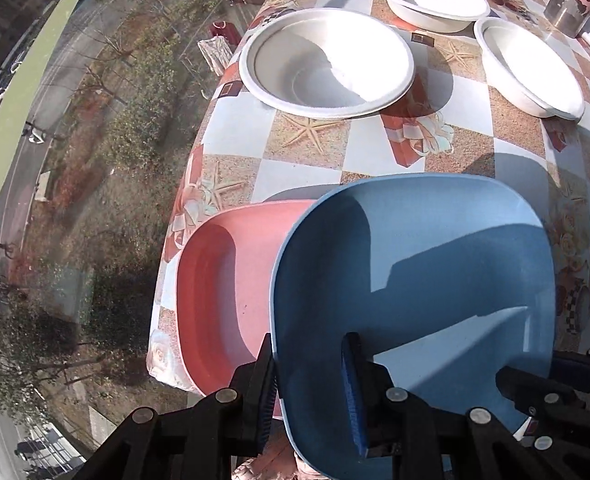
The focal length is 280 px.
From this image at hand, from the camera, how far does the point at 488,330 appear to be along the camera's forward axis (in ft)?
0.389

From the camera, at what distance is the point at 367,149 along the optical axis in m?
0.212

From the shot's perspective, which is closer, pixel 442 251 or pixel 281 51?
pixel 442 251

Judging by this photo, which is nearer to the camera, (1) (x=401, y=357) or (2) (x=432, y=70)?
(1) (x=401, y=357)

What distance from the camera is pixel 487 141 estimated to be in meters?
0.194

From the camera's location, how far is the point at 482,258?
0.123 m

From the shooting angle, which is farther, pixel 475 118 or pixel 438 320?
pixel 475 118

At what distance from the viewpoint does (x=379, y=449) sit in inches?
2.19

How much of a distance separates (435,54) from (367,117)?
0.126 meters

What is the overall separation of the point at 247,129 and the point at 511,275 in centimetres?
22.4

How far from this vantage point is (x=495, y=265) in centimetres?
12.2

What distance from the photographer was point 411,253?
0.416 ft

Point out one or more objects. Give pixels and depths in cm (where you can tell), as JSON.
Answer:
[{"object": "blue plate", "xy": [415, 289], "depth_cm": 12.6}, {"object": "metal cup", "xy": [567, 11]}, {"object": "pink plate", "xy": [223, 289]}]

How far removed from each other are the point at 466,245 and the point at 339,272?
0.221ft

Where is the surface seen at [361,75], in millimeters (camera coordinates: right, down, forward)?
(57, -151, 222)

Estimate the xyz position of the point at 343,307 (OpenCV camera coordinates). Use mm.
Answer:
(22, 30, 125)

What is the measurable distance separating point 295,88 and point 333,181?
10.2 cm

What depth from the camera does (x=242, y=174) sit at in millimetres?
225
